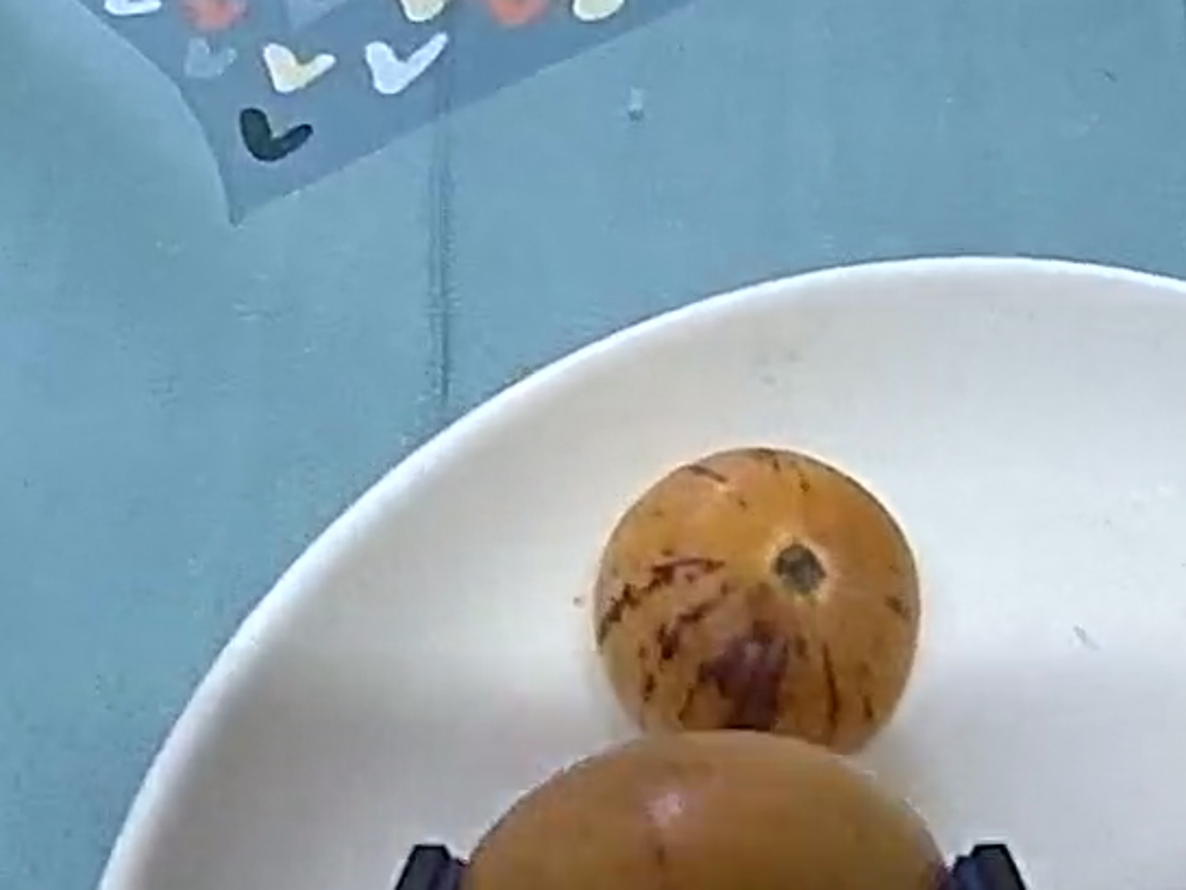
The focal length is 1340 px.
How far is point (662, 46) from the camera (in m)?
0.258
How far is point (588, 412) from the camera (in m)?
0.175
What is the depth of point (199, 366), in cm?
20.9
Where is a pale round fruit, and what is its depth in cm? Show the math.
Pixel: (758, 592)
Edge pixels: (597, 573), (919, 613)
Apparent size = sqrt((919 - 597)^2 + (613 - 573)^2) = 324 px
Actual size ≈ 3.9 cm
Distance = focal length * actual size / apparent size = 1340 * 3.9 / 324 = 16.1 cm
